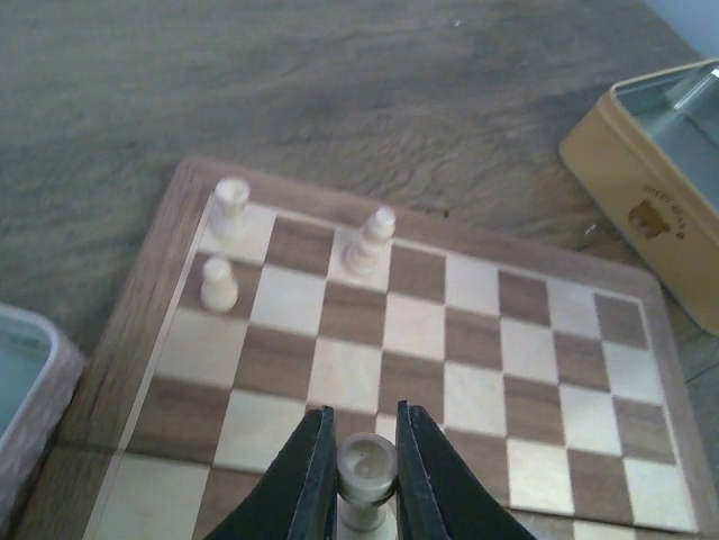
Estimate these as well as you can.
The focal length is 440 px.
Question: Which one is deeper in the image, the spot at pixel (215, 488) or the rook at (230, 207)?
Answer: the rook at (230, 207)

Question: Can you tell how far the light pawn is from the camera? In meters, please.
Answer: 0.078 meters

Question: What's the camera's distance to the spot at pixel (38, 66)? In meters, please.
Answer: 0.258 meters

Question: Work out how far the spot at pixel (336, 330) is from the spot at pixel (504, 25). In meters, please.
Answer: 0.373 meters

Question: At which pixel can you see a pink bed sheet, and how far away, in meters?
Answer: no pink bed sheet in this image

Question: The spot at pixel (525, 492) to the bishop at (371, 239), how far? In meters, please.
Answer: 0.128 meters

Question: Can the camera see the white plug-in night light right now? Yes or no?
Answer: no

